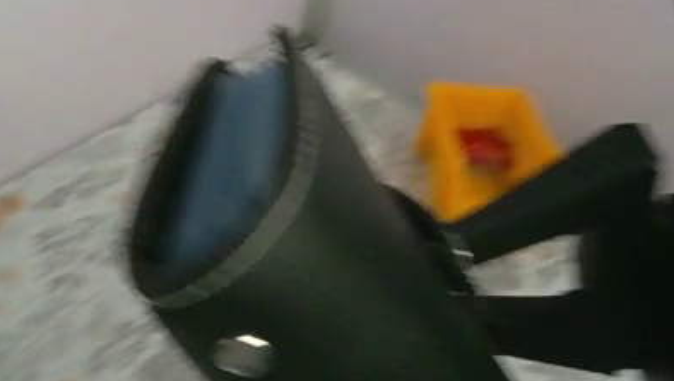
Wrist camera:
**Which is farther from the spot the photo was taken from, the point at (397, 55) or the point at (560, 224)?**
The point at (397, 55), by depth.

**how far is the point at (170, 188) from the point at (560, 224) in real life**
That's roughly 9.8 centimetres.

**Which of the point at (604, 246) and the point at (308, 33) is at the front, depth-wise?**
It's the point at (604, 246).

**In this picture, how far from the camera is the point at (170, 188)?**
The camera is 11.6 centimetres from the point at (170, 188).

